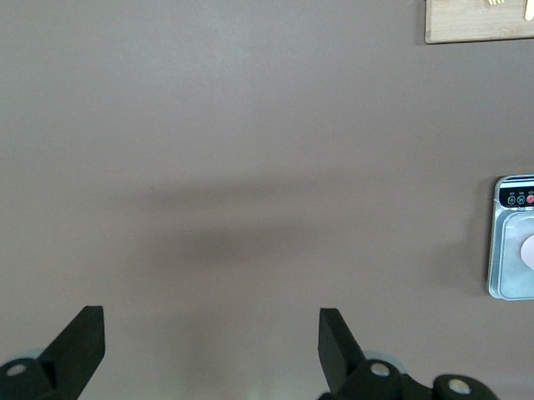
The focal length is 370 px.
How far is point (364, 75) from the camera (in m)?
0.52
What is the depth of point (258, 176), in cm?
55.2
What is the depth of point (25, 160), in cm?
54.1
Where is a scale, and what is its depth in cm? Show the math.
Location: (515, 236)
Endpoints: (510, 176), (510, 300)
Apparent size = 300 - 176 = 124 px
Actual size ~ 20.0 cm
Depth = focal length * actual size / apparent size = 370 * 20.0 / 124 = 59.7 cm
